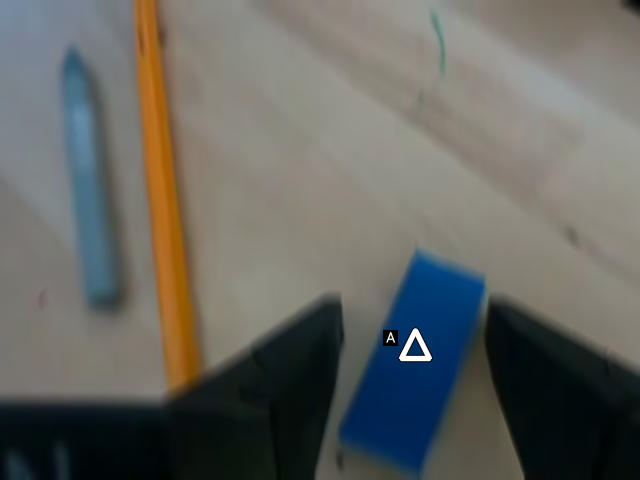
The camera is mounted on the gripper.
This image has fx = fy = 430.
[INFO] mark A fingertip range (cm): 1.4
